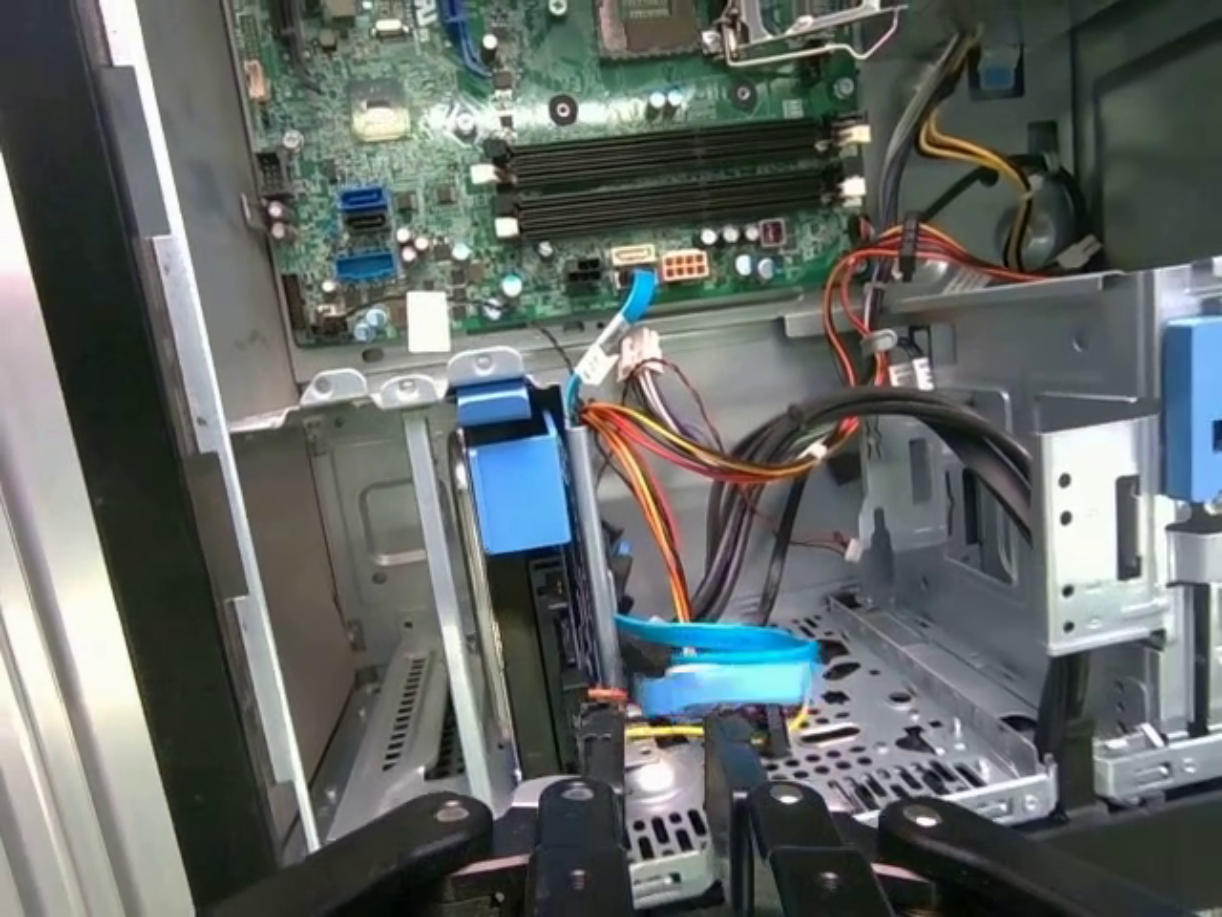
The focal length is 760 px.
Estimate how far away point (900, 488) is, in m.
0.308
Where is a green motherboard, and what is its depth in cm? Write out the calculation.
Position in the image: (493, 157)
Edge pixels: (256, 172), (854, 172)
Apparent span = 854 − 256 = 598 px
Physical span ≈ 24.0 cm
Depth = focal length × physical span ÷ apparent span = 760 × 24.0 ÷ 598 = 30.5 cm
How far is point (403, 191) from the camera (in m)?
0.304
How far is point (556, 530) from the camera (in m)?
0.187
